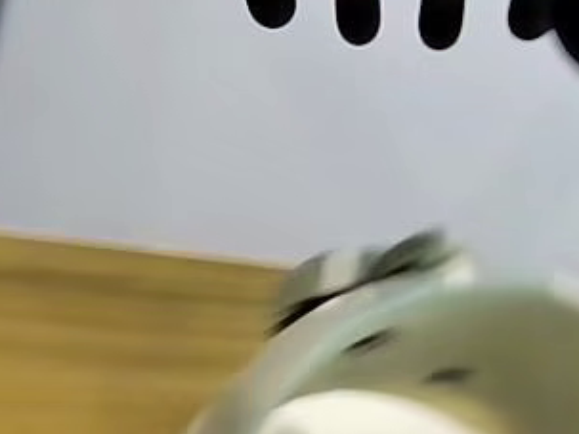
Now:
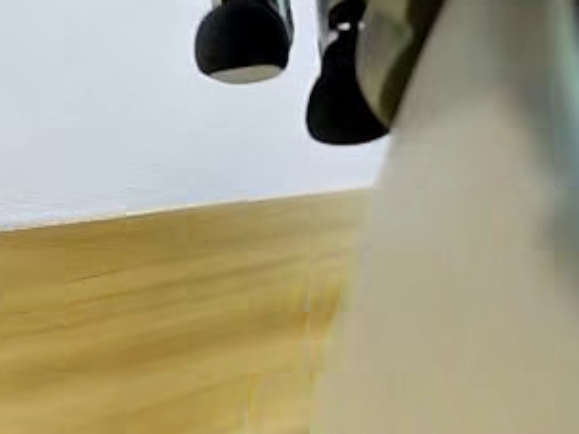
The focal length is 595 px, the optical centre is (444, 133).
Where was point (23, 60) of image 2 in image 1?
[380, 95]
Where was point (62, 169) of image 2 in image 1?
[389, 177]
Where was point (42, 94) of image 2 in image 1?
[387, 122]
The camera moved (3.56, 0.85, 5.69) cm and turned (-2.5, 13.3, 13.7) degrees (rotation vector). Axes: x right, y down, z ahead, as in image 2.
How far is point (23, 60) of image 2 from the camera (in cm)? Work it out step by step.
In image 1: (380, 95)
Lens distortion: small
With the camera's turn undone = (380, 95) rotated by (2.5, -13.3, -13.7) degrees = (224, 101)
Shift in x = 224 - 23 = 201 px
Pixels from centre = 224 - 444 = -220 px
Depth = (focal length * move right - pixels from centre * move ahead) / shift = (595 * 3.56 - (-220) * 5.69) / 201 = (2118.2 - (-1251.8)) / 201 = 3370 / 201 = 16.8 cm
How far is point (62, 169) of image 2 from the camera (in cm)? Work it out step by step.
In image 1: (389, 177)
Lens distortion: small
With the camera's turn undone = (389, 177) rotated by (2.5, -13.3, -13.7) degrees = (255, 182)
Shift in x = 255 - 62 = 193 px
Pixels from centre = 255 - 444 = -189 px
Depth = (focal length * move right - pixels from centre * move ahead) / shift = (595 * 3.56 - (-189) * 5.69) / 193 = (2118.2 - (-1075.41)) / 193 = 3193.61 / 193 = 16.5 cm
